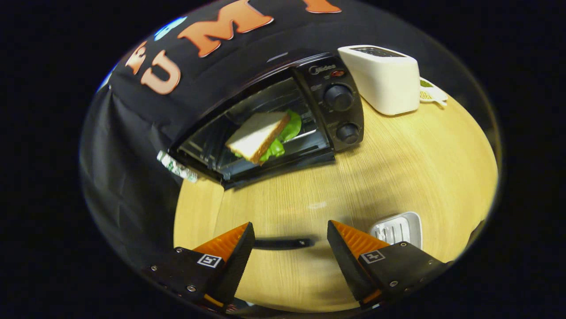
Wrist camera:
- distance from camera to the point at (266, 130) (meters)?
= 0.220
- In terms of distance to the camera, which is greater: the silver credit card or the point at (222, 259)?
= No silver credit card in view.
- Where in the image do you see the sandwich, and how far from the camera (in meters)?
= (258, 135), 0.224 metres
